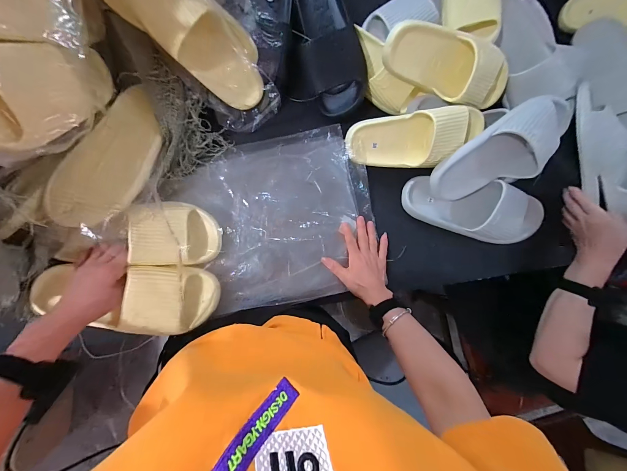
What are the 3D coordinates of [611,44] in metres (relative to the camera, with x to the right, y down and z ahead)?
(0.616, -0.393, 0.565)

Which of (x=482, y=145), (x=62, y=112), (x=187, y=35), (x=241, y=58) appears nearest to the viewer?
(x=62, y=112)

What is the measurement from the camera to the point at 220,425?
0.15m

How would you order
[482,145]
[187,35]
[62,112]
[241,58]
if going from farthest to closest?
[482,145] → [241,58] → [187,35] → [62,112]

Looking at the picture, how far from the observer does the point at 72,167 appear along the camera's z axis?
396 millimetres

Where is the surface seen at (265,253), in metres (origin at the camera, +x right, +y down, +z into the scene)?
(-0.089, 0.034, 0.509)

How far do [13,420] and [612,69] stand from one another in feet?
3.60

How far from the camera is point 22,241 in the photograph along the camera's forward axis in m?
0.37

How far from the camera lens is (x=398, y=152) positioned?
0.54 meters

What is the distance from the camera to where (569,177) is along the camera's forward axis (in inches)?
22.45

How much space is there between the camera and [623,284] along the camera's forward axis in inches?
26.14

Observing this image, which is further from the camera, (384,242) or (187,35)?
(384,242)

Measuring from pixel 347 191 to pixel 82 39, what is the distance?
43.1 cm

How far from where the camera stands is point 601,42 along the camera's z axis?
1.901ft

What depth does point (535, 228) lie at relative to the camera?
58.3cm

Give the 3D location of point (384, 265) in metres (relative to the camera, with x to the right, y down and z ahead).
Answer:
(0.135, 0.058, 0.521)

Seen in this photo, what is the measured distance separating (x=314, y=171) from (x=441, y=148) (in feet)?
0.76

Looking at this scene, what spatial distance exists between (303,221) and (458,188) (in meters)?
0.30

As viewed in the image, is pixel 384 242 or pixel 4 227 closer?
pixel 4 227

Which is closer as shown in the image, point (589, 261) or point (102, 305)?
point (102, 305)

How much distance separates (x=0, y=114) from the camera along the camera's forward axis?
0.931 ft

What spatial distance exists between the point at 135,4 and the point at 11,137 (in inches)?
9.06
